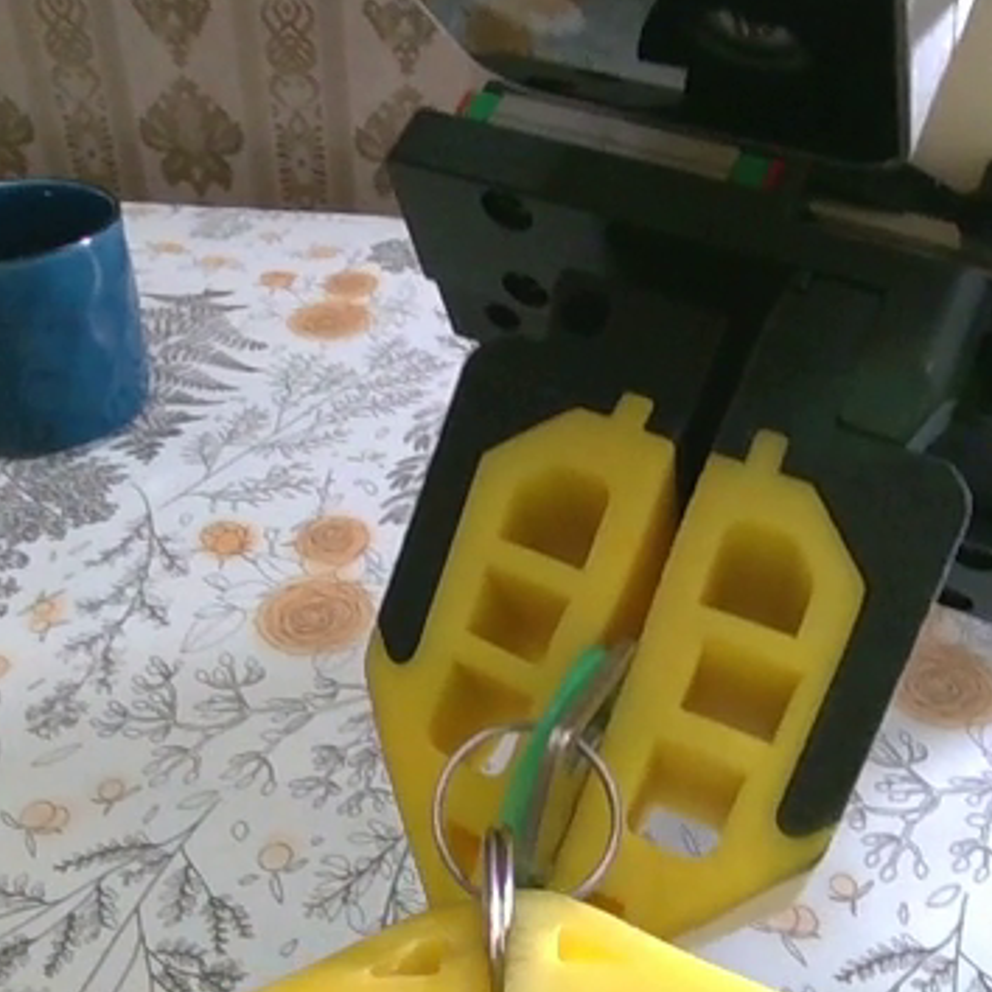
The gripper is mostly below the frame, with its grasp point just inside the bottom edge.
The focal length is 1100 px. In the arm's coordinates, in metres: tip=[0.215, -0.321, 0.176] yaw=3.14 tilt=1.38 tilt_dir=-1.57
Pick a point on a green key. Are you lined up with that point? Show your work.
Green key: pixel (553, 727)
Spot straight below the gripper: below the image
Gap right in the image ≈ 0.006 m
Gap up in the image ≈ 0.026 m
Image right, in the arm's axes = (cos(yaw), sin(yaw)) = (cos(3.14), sin(3.14)) = (-1.000, 0.002)
Image up, in the arm's axes = (-sin(yaw), cos(yaw)) = (-0.002, -1.000)
Move = gap right × image right + gap up × image up = 0.006 × (-1.000, 0.002) + 0.026 × (-0.002, -1.000) = (-0.006, -0.026) m
Goal = tip + move = (0.215, -0.321) + (-0.006, -0.026) = (0.209, -0.347) m
Distance to move = √((-0.006)² + (-0.026)²) = 0.027 m
Lined up (within 0.02 m)? 0.027 ≥ 0.02, so no
